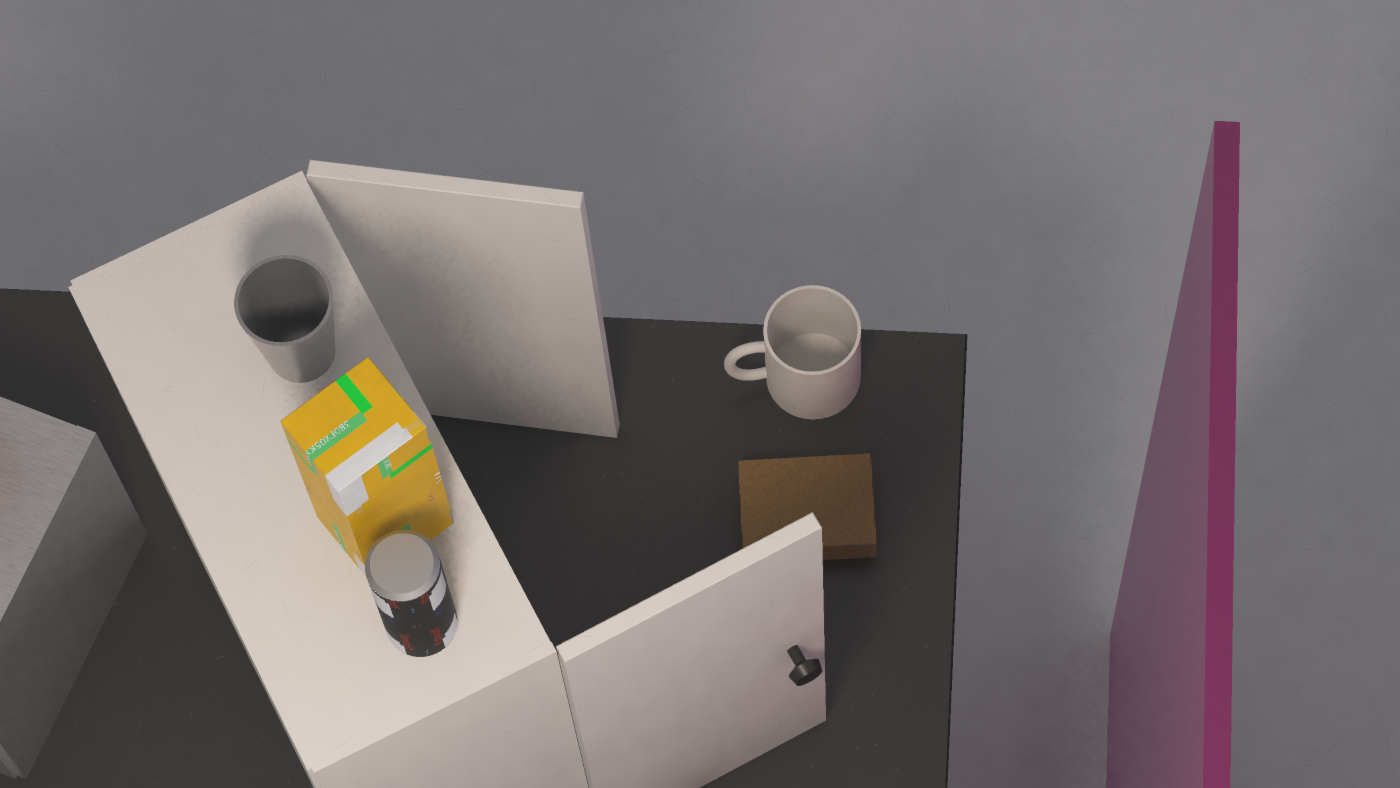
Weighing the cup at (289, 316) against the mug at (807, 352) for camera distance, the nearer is the cup.
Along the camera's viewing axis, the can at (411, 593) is 2.6 metres out.
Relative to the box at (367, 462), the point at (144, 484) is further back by 0.7 metres.
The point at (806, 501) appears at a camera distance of 3.2 metres.
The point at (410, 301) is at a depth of 3.1 metres.
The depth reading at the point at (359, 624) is 2.7 metres.
